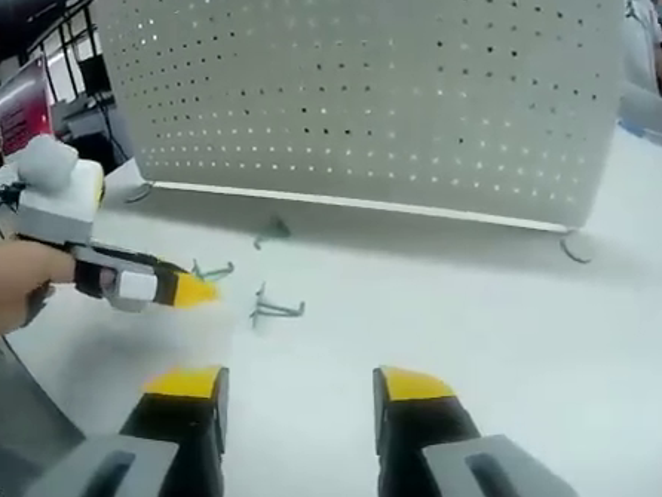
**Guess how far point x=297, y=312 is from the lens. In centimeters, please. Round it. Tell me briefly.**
The estimated depth of point x=297, y=312 from the camera is 28 cm.

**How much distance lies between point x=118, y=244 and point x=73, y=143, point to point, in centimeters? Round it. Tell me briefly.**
The direct distance between point x=118, y=244 and point x=73, y=143 works out to 264 cm.

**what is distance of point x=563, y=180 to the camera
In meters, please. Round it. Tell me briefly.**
Point x=563, y=180 sits 0.29 m from the camera.

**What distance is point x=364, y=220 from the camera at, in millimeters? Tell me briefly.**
The depth of point x=364, y=220 is 380 mm.

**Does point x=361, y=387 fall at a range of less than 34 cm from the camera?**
Yes.

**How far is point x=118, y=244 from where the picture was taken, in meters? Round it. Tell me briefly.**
In this image, the depth of point x=118, y=244 is roughly 0.38 m.

